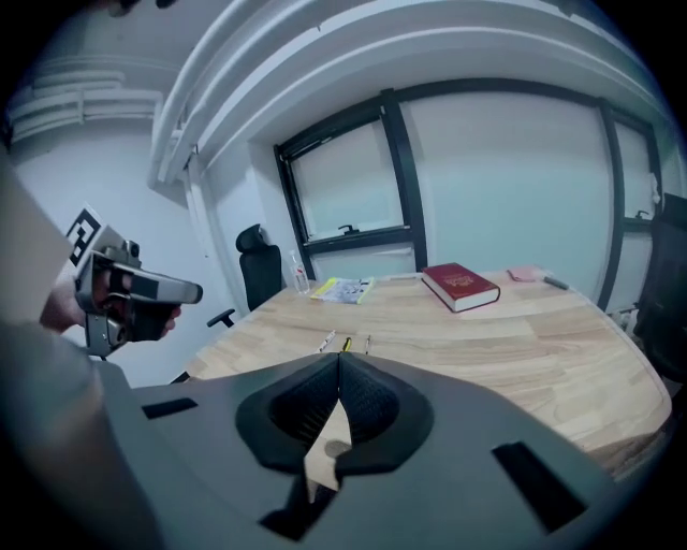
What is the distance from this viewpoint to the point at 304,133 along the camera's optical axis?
3.194 ft

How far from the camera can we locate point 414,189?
0.824 m

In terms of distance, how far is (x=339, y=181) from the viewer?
3.541 ft

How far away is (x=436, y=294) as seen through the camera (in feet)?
1.752

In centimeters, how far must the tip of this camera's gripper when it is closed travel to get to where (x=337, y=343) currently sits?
36.5

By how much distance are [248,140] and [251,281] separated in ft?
3.575

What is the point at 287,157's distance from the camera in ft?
3.637

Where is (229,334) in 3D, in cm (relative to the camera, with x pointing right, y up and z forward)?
(-48.1, -26.8, 59.6)

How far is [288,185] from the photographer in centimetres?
121.0

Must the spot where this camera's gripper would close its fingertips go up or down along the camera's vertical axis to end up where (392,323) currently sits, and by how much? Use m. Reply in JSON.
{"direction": "down", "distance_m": 0.100}

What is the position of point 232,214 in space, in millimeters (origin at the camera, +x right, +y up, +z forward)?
(-941, 514, 1215)

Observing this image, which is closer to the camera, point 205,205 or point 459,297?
point 459,297

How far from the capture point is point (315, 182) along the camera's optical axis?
1.158 metres

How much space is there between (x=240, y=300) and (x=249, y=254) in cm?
55.7

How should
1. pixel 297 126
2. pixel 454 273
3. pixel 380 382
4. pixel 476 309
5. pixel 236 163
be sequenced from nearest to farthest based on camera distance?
pixel 380 382
pixel 476 309
pixel 454 273
pixel 297 126
pixel 236 163

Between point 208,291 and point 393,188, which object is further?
point 208,291

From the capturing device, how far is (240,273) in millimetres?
1405

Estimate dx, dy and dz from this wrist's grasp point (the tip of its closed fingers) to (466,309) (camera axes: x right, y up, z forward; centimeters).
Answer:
(39.1, -5.9, 30.4)

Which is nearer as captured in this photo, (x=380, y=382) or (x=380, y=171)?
(x=380, y=382)

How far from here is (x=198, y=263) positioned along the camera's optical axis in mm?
1318

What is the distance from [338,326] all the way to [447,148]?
3.725ft

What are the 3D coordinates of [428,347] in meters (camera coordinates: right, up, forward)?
(0.214, -0.179, 0.339)

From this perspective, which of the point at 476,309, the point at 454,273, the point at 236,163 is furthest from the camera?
the point at 236,163

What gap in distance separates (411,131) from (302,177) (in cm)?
86.9

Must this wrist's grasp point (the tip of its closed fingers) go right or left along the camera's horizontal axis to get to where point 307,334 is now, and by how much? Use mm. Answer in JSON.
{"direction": "left", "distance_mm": 100}

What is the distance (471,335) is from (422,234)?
718mm

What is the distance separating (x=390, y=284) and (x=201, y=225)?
1.598 meters
